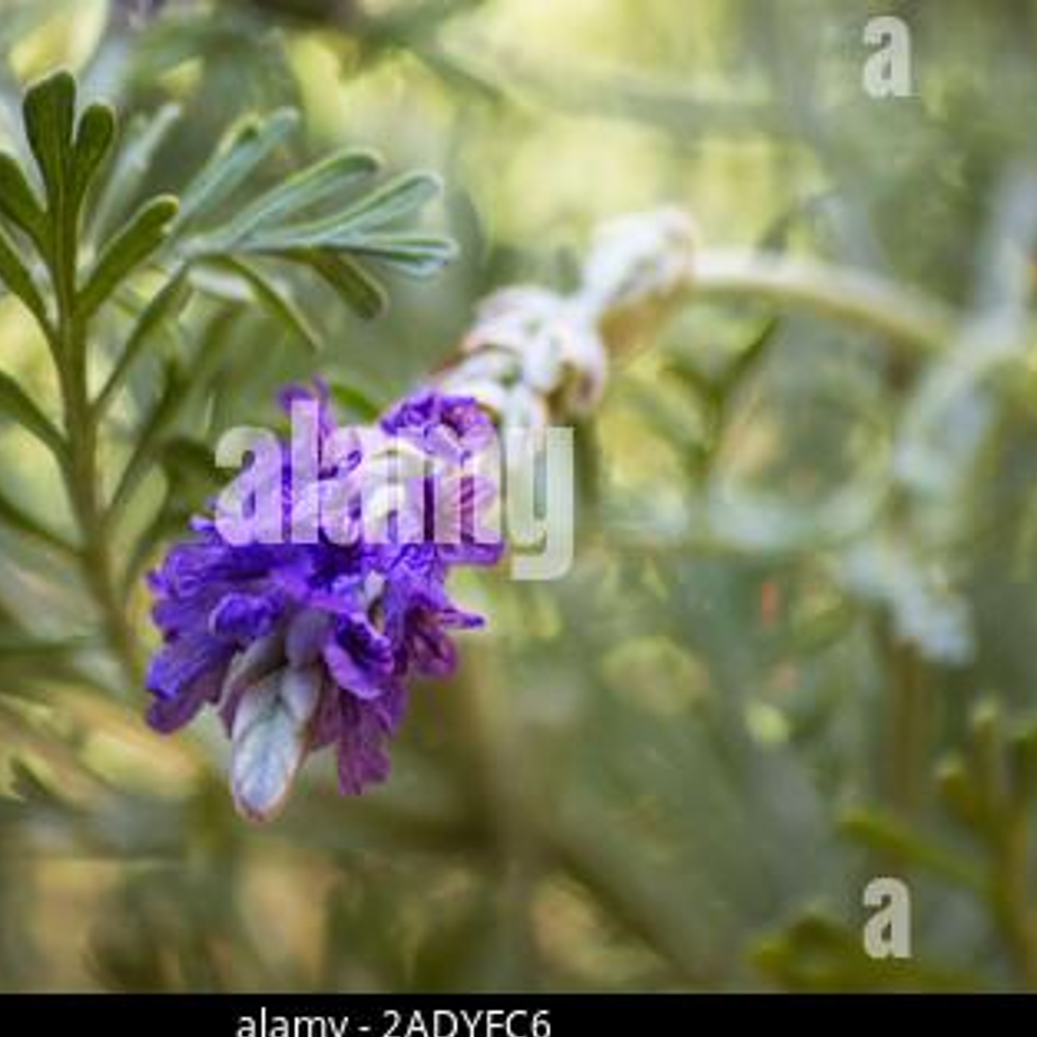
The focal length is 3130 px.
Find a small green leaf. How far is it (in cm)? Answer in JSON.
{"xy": [372, 210], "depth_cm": 19.5}
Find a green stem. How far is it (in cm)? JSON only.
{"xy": [84, 452], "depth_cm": 20.6}
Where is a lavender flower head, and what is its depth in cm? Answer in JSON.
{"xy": [326, 588], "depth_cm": 17.2}
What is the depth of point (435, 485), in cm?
17.6
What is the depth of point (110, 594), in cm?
22.0
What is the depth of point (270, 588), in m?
0.173
